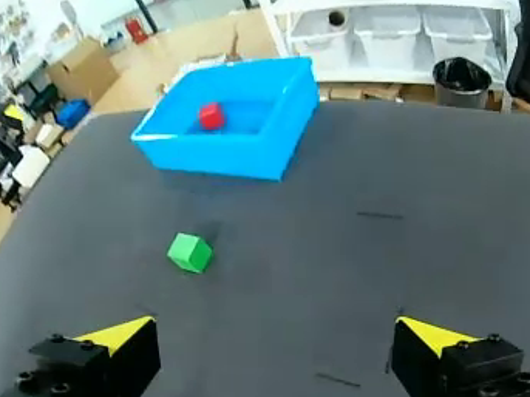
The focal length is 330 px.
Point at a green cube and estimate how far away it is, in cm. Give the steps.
Location: (189, 251)
Endpoints: (172, 243), (209, 262)
Apparent size = sqrt((209 - 172)^2 + (262 - 243)^2) = 42 px
Real size: about 4.4 cm
Distance from the camera = focal length * real size / apparent size = 330 * 4.4 / 42 = 34.6 cm
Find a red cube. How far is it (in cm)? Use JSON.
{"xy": [212, 118], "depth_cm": 46.5}
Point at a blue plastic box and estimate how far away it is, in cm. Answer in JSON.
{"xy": [268, 96], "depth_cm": 47.9}
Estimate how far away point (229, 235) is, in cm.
35.4
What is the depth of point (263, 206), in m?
0.365
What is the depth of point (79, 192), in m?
0.516
